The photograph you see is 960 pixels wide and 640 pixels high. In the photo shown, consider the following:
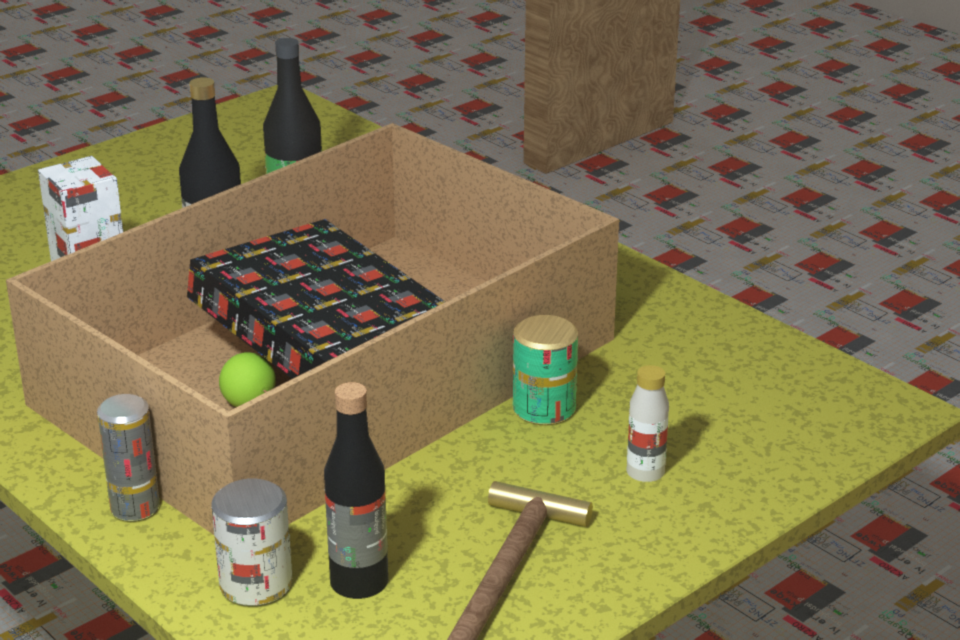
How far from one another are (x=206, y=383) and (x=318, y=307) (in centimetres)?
19.2

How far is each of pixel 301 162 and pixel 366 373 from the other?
18.39 inches

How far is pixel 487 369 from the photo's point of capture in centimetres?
204.5

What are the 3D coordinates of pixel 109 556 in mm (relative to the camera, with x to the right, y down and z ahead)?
(-387, 247, 1840)

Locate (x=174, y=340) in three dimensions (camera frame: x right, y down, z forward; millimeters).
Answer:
(-382, 26, 2207)

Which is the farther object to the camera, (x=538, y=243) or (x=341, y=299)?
(x=538, y=243)

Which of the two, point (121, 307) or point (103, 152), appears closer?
point (121, 307)

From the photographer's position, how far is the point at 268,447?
5.969ft

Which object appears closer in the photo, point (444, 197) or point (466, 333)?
point (466, 333)

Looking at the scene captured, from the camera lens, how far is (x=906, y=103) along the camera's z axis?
4525mm

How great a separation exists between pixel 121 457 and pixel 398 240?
694 millimetres

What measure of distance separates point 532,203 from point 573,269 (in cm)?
15.4

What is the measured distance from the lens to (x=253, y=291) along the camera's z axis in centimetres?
203.8

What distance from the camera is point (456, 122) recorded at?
442.5 cm

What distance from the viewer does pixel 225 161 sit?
2.189 meters

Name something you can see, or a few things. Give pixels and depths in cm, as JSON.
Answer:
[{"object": "bottle", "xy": [648, 426], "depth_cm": 191.6}]

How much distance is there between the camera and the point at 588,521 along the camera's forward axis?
74.16 inches

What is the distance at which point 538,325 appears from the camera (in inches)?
79.90
